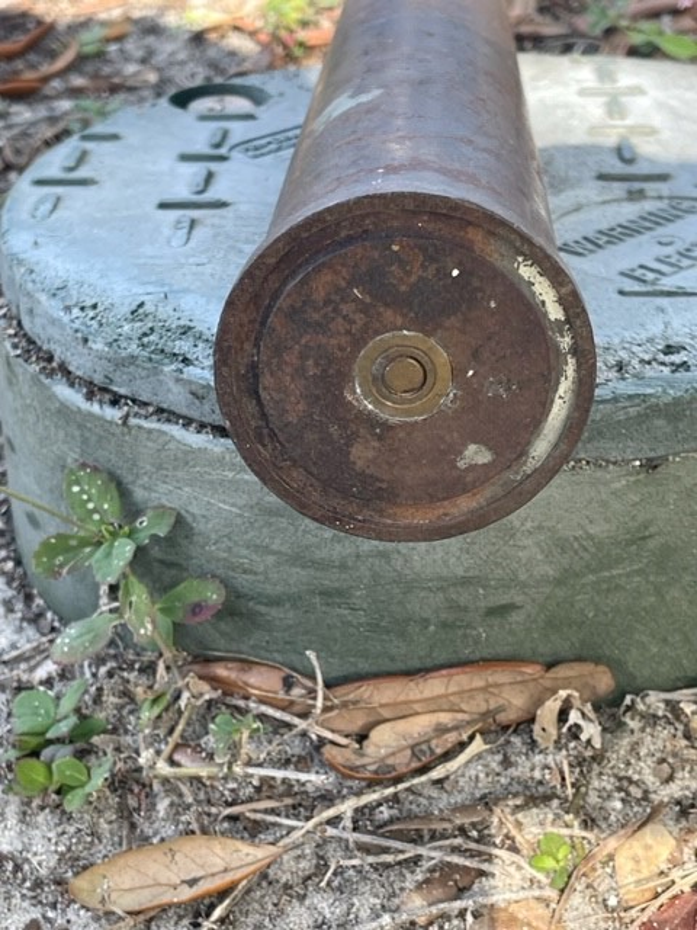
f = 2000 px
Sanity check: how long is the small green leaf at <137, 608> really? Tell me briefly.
Along its longest axis, the small green leaf at <137, 608> measures 0.7 inches.
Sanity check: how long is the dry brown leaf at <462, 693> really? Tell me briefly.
Along its longest axis, the dry brown leaf at <462, 693> measures 3.1 inches.
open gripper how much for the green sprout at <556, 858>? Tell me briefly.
The true width of the green sprout at <556, 858> is 0.6 inches.
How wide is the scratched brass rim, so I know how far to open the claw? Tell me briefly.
The scratched brass rim measures 0.8 inches across.
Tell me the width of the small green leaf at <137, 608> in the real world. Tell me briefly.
The true width of the small green leaf at <137, 608> is 0.3 inches.
